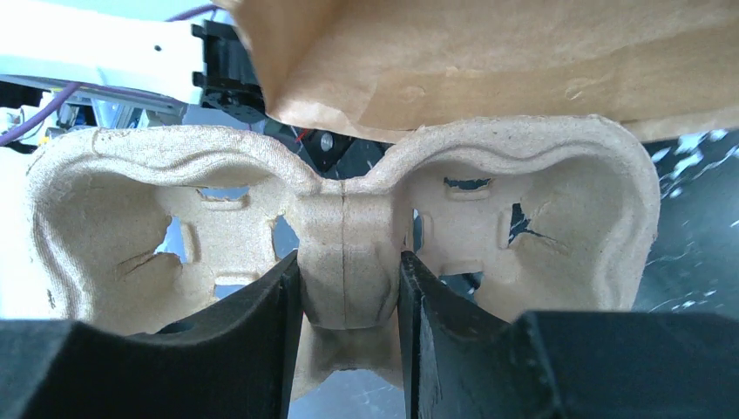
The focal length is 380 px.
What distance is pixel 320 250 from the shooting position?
4.64 inches

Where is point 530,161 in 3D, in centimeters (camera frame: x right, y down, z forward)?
(4.9, -1.6, 11.6)

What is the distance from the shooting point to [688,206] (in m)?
0.246

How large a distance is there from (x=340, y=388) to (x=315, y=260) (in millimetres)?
367

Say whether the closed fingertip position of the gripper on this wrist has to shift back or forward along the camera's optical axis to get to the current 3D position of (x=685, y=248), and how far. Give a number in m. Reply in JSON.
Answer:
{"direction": "forward", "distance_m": 0.098}

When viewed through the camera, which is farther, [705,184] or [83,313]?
[705,184]

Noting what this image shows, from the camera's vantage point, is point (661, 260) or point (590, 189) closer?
point (590, 189)

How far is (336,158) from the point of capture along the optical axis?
1.474ft

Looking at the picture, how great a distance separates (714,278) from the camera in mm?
238

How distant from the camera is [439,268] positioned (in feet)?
0.529

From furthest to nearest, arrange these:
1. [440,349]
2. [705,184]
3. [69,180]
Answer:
[705,184], [69,180], [440,349]

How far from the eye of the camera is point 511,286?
162mm

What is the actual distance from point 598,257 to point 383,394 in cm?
32.5

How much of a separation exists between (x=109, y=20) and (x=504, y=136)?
14.22 inches

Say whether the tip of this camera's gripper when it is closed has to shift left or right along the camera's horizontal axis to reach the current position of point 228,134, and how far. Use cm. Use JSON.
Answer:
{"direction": "left", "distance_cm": 3.3}

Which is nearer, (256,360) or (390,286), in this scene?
(256,360)

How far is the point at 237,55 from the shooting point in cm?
36.4

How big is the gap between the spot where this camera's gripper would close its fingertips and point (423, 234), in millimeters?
32

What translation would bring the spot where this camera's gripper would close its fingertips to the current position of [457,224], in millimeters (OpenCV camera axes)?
(44, -13, 7)

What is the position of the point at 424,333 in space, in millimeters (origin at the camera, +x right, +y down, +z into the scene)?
(12, 26, 81)

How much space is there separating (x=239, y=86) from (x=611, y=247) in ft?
1.121

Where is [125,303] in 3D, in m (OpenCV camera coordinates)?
(-0.092, 0.034, 0.141)

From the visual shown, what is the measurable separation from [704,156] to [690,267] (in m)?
0.072

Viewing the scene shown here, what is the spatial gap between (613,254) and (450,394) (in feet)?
0.328

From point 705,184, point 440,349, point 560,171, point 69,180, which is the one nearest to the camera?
point 440,349

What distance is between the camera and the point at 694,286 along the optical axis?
0.244 metres

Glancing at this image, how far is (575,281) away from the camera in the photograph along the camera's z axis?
14.0 centimetres
